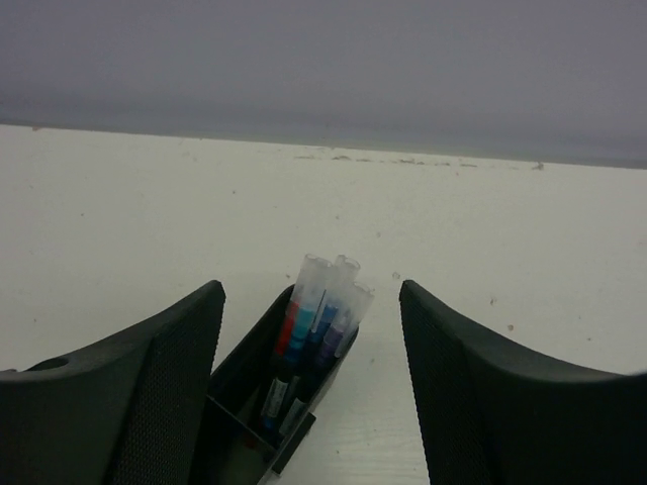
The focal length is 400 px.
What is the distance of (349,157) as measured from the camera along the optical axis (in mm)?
438

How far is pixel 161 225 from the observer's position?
366 millimetres

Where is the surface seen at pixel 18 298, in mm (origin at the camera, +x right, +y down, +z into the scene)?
(-253, 43, 316)

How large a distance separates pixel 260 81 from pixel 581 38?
1.033ft

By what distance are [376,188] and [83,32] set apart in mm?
316

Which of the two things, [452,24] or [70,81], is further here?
[70,81]

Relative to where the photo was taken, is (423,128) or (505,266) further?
(423,128)

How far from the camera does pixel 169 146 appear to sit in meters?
0.42

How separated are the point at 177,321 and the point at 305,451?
21.1 centimetres

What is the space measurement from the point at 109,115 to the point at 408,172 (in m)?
0.34

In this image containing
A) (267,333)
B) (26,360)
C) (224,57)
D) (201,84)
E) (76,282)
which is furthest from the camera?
(201,84)

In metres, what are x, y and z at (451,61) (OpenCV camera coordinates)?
(0.121, -0.183, 0.388)

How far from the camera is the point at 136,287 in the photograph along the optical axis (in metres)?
0.33

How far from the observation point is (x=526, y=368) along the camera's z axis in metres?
0.07

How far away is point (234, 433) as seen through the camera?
201 millimetres

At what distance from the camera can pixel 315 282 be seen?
22.5 cm

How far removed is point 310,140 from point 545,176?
0.896 feet

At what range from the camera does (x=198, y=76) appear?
0.40 meters

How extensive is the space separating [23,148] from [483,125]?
499 millimetres

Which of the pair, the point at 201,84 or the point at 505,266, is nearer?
the point at 505,266

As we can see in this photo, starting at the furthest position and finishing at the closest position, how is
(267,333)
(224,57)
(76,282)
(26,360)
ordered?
(224,57)
(76,282)
(26,360)
(267,333)

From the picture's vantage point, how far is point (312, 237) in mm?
375

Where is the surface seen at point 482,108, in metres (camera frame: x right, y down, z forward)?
(0.171, -0.153, 0.437)
